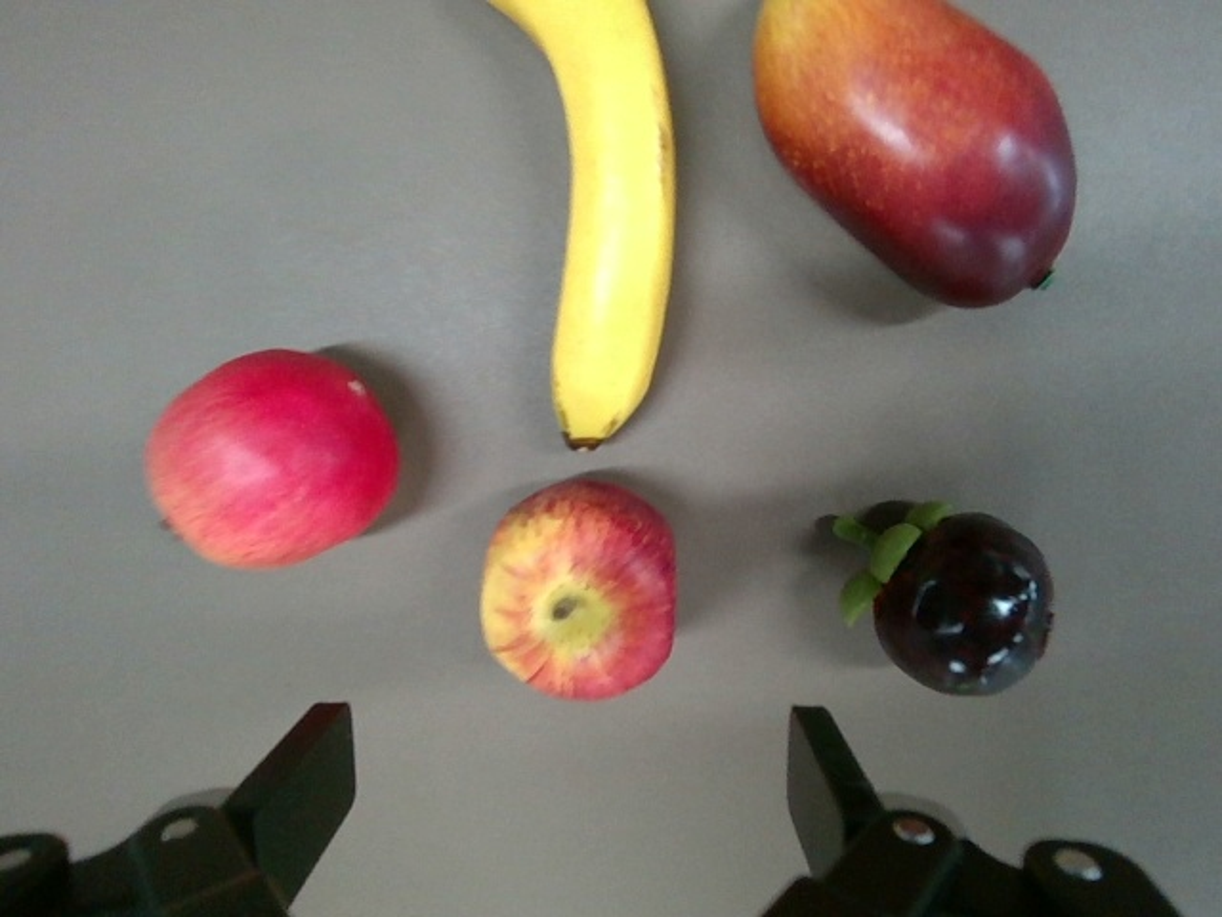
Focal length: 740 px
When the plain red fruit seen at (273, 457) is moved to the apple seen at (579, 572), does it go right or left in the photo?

right

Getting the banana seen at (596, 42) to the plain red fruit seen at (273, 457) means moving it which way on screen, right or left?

left

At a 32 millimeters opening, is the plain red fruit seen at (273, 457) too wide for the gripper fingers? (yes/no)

yes

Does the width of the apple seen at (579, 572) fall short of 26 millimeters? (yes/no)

no

